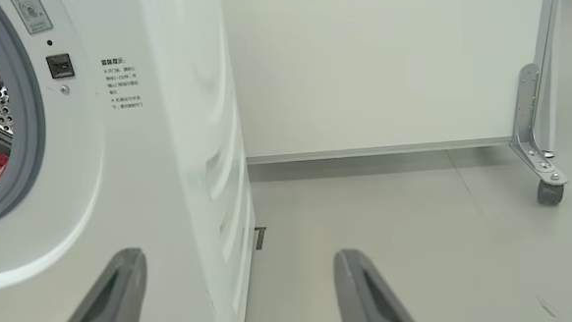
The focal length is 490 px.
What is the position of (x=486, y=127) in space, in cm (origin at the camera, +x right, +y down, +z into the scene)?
(42.4, -6.5, 112.7)

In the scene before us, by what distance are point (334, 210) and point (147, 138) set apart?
663mm

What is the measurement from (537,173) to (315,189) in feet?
1.456

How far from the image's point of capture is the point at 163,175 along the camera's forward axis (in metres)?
0.470

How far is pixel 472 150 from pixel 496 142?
128mm

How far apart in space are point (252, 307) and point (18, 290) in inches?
15.21

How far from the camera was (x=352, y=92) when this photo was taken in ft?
3.506

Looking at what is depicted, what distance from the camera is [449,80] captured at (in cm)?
107.2

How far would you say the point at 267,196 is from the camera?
1.148 meters

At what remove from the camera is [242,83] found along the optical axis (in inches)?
41.13

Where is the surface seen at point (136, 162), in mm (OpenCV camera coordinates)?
(-144, 0, 463)

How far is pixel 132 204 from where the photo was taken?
0.483 m

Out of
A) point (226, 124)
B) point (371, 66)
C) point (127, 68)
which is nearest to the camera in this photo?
point (127, 68)

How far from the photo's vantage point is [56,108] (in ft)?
1.495

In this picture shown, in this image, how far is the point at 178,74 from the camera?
0.488 meters

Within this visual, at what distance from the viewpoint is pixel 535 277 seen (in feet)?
2.695

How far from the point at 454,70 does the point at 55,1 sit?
2.736 ft

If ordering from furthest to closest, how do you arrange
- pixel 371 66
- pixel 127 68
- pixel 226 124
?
pixel 371 66, pixel 226 124, pixel 127 68

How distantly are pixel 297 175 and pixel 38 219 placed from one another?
0.801m

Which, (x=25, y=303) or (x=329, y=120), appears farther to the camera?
(x=329, y=120)

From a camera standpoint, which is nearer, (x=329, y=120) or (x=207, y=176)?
(x=207, y=176)

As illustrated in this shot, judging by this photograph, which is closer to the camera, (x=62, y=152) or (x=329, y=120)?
(x=62, y=152)

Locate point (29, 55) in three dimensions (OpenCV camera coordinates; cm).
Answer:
(-23.0, -9.6, 43.7)
